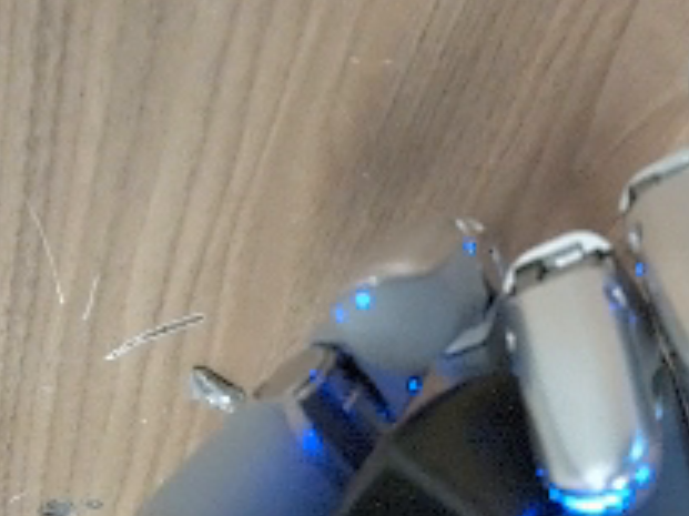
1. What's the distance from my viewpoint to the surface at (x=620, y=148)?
Looks like 21.1 cm.
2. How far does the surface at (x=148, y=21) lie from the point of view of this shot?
I'd say 20.7 cm.
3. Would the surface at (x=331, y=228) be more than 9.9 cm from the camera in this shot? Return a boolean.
true
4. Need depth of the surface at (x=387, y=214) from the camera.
That's 23.3 cm.
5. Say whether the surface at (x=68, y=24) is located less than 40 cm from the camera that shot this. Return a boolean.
true
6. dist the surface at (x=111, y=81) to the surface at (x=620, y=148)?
They're about 13.2 cm apart.
